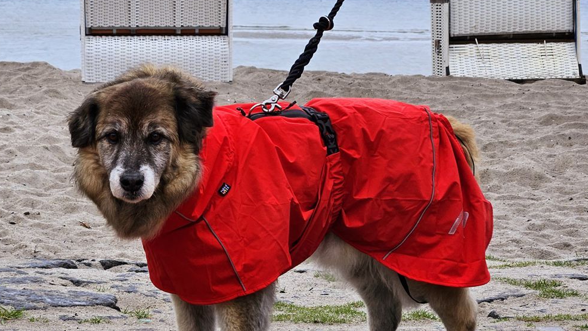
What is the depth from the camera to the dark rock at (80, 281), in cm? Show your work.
Edges: (58, 276), (102, 283)
Physical size across the view ≈ 31.5 cm
Size in the image = √((102 − 58)² + (283 − 276)²) = 45 px
Focal length ≈ 800 px
Distance = focal length × physical size ÷ size in the image = 800 × 31.5 ÷ 45 = 560.0 cm
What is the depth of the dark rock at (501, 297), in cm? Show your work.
Edges: (477, 301), (526, 293)
Physical size across the view ≈ 35.0 cm
Size in the image = √((526 − 477)² + (301 − 293)²) = 50 px
Distance = focal length × physical size ÷ size in the image = 800 × 35.0 ÷ 50 = 560.0 cm
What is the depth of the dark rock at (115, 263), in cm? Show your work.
Edges: (103, 268), (127, 262)
Physical size across the view ≈ 20.3 cm
Size in the image = √((127 − 103)² + (268 − 262)²) = 25 px
Distance = focal length × physical size ÷ size in the image = 800 × 20.3 ÷ 25 = 649.6 cm
